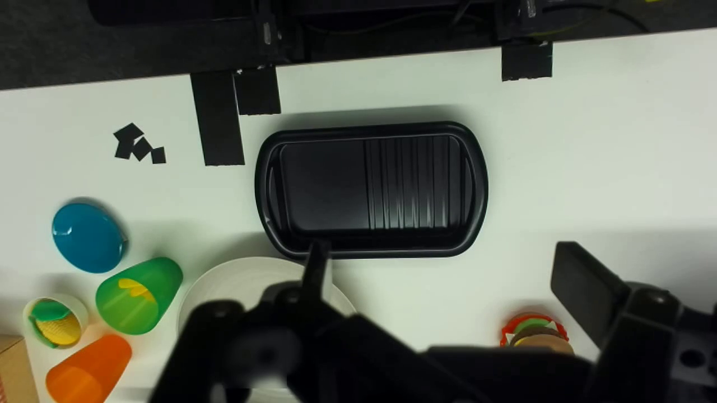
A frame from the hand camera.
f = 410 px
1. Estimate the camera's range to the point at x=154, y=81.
0.47 m.
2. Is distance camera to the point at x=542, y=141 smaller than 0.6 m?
Yes.
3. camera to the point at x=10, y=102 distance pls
0.49 m.
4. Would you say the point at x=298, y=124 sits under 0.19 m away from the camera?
No.
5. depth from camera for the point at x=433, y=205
0.47 m.
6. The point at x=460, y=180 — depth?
0.46 m.
